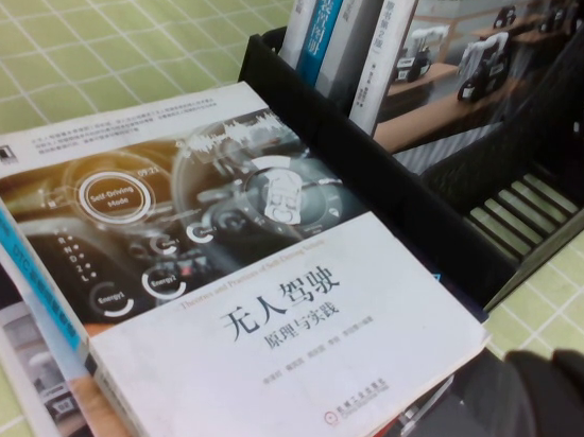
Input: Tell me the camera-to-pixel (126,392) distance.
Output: 276 mm from the camera.
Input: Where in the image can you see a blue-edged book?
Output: (28,275)
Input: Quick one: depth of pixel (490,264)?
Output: Maybe 380 mm.
